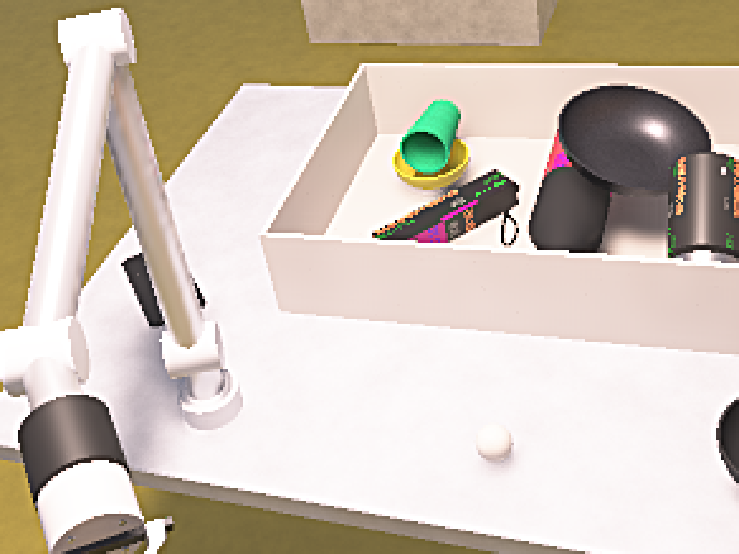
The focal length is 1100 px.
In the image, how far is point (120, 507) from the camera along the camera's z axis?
744 millimetres

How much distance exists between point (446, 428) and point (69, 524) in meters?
0.515

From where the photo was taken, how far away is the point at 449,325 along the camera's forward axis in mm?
1279

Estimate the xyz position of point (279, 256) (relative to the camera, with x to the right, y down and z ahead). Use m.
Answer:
(-0.106, -0.025, 1.290)

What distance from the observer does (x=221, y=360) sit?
1177 millimetres

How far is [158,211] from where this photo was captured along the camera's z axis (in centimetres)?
107.4

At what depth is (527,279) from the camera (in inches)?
47.13

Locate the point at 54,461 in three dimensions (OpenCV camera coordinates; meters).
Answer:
(-0.216, 0.125, 0.762)

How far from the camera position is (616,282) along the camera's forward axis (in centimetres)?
116.2

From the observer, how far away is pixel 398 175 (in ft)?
4.862

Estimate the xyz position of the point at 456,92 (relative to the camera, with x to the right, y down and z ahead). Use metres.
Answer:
(0.123, -0.262, 1.535)

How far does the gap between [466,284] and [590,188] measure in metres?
0.207

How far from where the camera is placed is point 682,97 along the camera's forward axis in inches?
56.53

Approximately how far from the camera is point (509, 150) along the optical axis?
5.037 ft
